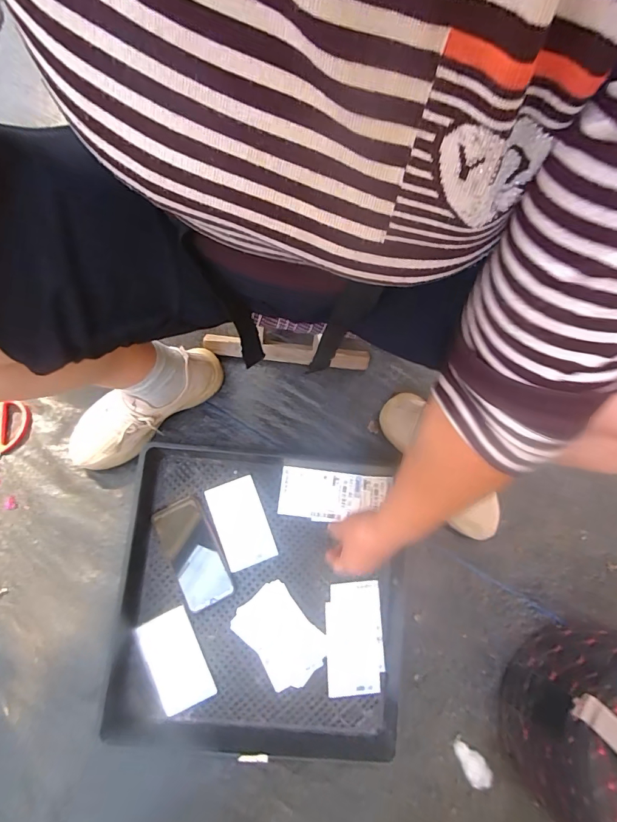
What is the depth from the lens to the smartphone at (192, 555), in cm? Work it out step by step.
Opposite edges: (169, 505), (213, 605)
Real span across the view ≈ 17.2 cm
Span in the image = √((213 − 169)² + (605 − 505)²) = 109 px
Focal length ≈ 420 px
Distance from the camera = focal length × real span ÷ span in the image = 420 × 17.2 ÷ 109 = 66.3 cm
